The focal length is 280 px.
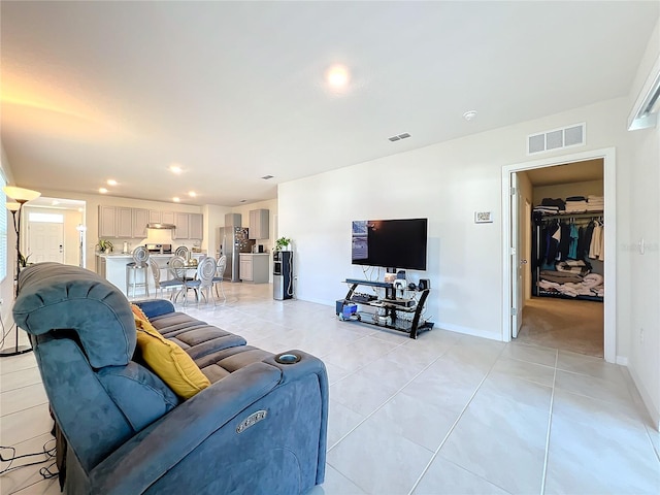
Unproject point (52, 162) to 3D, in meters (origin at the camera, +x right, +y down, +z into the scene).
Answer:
(-4.59, -1.40, 4.68)

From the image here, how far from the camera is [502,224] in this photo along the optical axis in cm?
339

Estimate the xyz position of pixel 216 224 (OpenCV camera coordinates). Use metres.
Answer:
(-3.82, -0.78, 9.52)

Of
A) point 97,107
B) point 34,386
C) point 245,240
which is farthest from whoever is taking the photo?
point 245,240

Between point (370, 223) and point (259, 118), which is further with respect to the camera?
point (370, 223)

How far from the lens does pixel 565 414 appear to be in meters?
1.97

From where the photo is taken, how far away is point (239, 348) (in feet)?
6.38

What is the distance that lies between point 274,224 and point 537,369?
7299 millimetres

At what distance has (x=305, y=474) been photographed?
1293mm

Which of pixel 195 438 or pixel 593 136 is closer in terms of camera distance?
pixel 195 438

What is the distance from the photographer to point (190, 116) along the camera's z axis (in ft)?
10.0

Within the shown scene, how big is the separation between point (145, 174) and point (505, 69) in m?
5.91

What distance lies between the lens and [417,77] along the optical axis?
2.40m

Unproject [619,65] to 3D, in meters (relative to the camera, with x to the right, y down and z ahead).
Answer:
(2.29, -1.44, 2.25)

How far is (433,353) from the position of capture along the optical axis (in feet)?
10.00

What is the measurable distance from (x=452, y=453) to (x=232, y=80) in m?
3.11

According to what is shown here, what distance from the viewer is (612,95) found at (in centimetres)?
269

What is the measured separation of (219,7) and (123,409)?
2095mm

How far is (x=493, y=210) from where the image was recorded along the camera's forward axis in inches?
137

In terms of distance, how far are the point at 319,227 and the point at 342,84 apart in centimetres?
325

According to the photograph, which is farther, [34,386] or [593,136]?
[593,136]

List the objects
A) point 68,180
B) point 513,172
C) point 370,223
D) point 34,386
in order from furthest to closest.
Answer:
1. point 68,180
2. point 370,223
3. point 513,172
4. point 34,386

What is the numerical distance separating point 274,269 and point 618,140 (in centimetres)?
534
